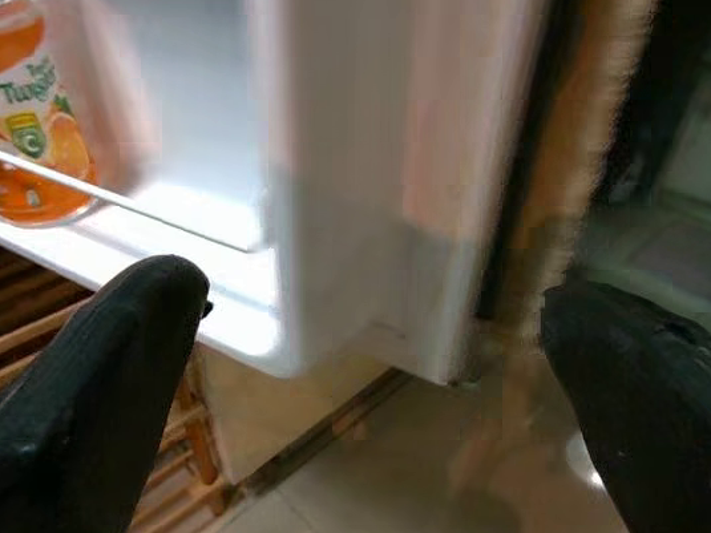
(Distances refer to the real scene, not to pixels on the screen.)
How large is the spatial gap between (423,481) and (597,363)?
34.22 inches

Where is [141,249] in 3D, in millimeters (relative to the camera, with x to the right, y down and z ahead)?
(-108, -9, 265)

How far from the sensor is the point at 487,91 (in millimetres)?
176

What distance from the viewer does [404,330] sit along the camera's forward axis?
0.26 meters

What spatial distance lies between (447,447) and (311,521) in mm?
250

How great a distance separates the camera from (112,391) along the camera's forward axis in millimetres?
67

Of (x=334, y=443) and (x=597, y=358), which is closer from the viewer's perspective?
(x=597, y=358)

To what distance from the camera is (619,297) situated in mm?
87

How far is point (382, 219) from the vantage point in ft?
0.69

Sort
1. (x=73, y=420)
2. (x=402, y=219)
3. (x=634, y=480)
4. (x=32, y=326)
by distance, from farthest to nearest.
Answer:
(x=32, y=326) > (x=402, y=219) > (x=634, y=480) > (x=73, y=420)

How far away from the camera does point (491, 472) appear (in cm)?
89.4

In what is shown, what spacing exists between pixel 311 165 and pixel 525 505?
33.95 inches

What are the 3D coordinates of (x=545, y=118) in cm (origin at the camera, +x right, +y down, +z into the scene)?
(6.8, -5.3, 19.4)

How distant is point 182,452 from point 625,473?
2.622 ft

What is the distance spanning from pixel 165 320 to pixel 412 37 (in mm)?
134

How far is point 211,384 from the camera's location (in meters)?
0.68

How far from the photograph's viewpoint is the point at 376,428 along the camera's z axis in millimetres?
930

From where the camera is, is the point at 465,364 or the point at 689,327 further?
the point at 465,364

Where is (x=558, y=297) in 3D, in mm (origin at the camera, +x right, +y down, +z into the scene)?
(37, 5, 100)

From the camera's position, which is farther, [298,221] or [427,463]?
[427,463]

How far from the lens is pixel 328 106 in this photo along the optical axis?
6.31 inches

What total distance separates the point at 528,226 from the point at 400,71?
8.5 centimetres

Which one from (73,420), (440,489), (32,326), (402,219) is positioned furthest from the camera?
(440,489)
